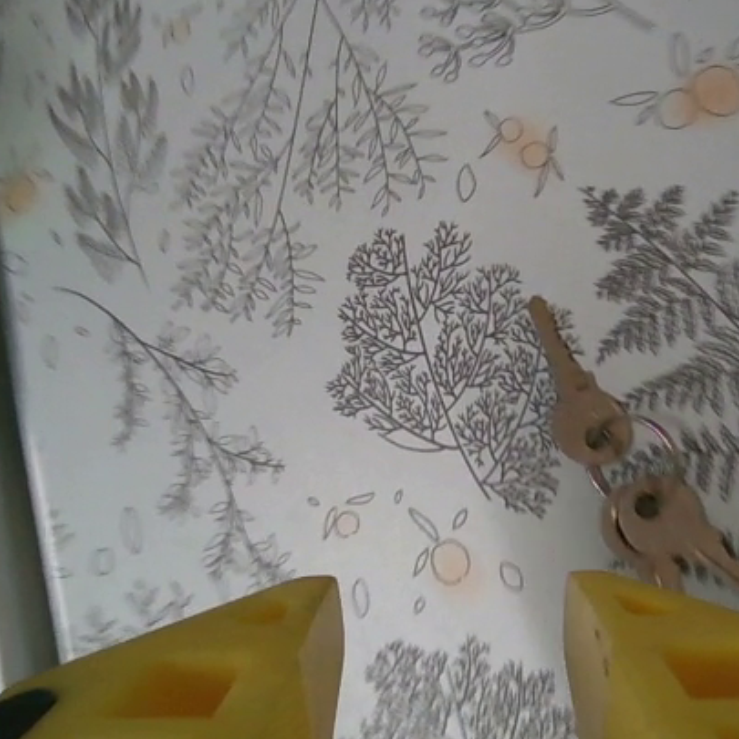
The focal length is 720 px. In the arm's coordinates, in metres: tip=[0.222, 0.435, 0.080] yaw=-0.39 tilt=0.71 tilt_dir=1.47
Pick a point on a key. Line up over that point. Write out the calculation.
Key: pixel (592, 427)
Where the gripper would land: (522, 566)
Gap right in the image ≈ 0.016 m
Gap up in the image ≈ 0.028 m
Image right, in the arm's axes = (cos(yaw), sin(yaw)) = (cos(-0.39), sin(-0.39)) = (0.925, -0.380)
Image up, in the arm's axes = (-sin(yaw), cos(yaw)) = (0.380, 0.925)
Move = gap right * image right + gap up * image up = 0.016 * (0.925, -0.380) + 0.028 * (0.380, 0.925) = (0.025, 0.020) m
Target = tip + move = (0.222, 0.435) + (0.025, 0.020) = (0.247, 0.455) m
Length of the move = sqrt(0.025^2 + 0.020^2) = 0.032 m
Already lined up (within 0.02 m)? 0.032 >= 0.02, so no
